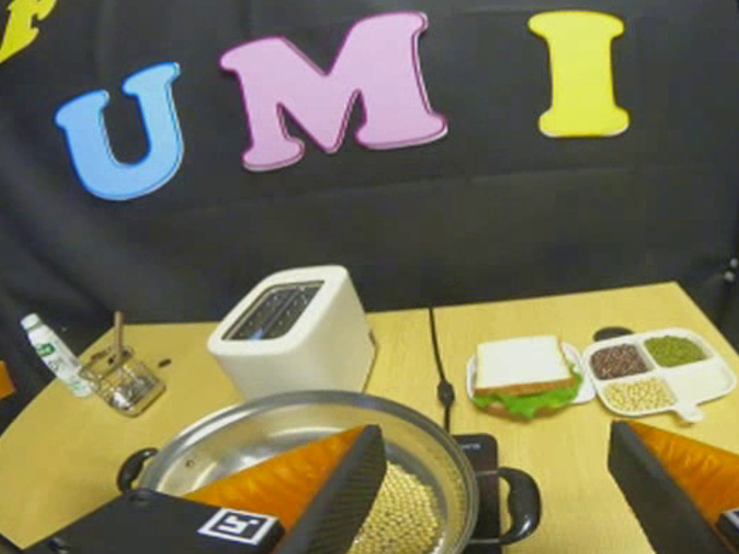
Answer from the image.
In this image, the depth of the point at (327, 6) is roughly five hundred forty-four millimetres.
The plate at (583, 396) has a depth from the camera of three hundred seventy-two millimetres.
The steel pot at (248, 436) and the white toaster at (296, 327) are one hundred thirty-six millimetres apart.
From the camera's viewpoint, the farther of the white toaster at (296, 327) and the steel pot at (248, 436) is the white toaster.
